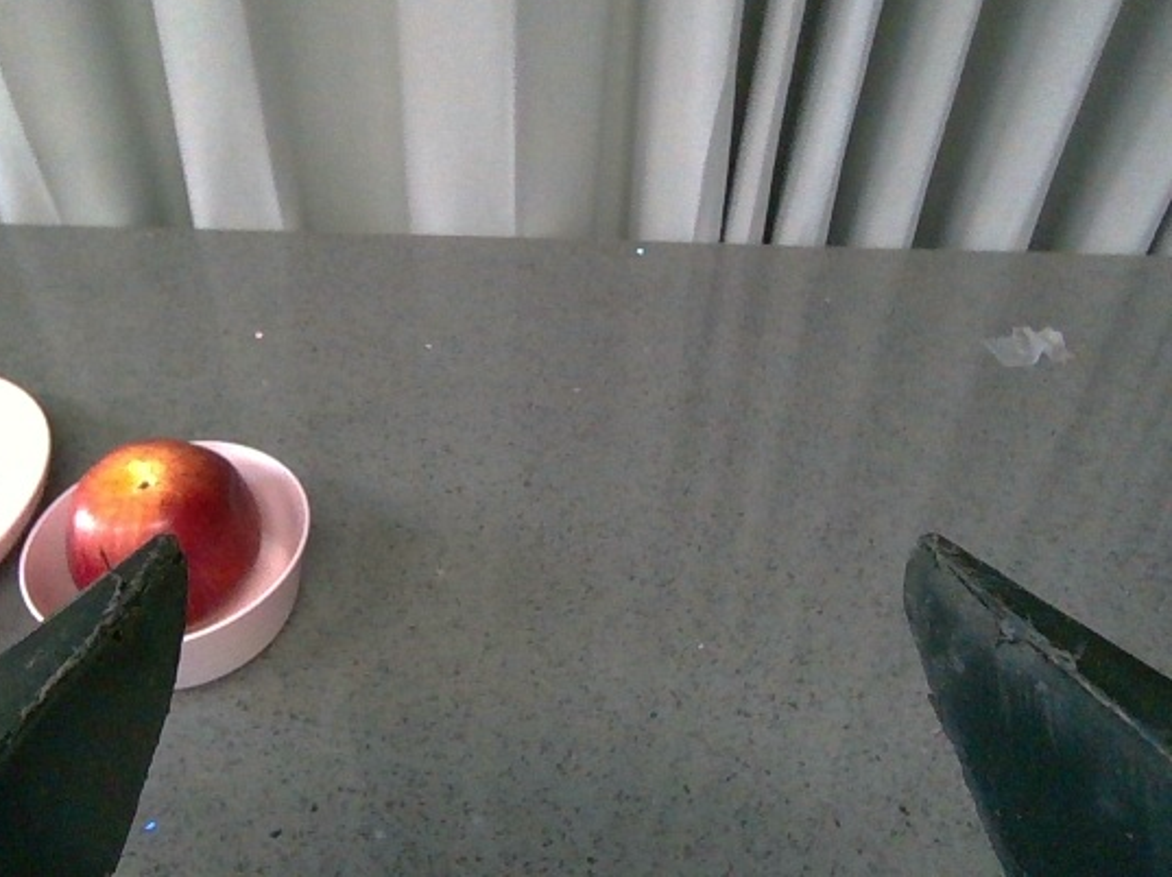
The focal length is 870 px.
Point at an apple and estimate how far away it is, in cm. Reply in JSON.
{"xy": [160, 485], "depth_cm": 34.1}
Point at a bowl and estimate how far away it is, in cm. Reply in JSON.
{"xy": [252, 616], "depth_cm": 34.9}
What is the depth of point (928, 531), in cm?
43.4
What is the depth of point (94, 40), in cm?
67.7
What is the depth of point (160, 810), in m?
0.314
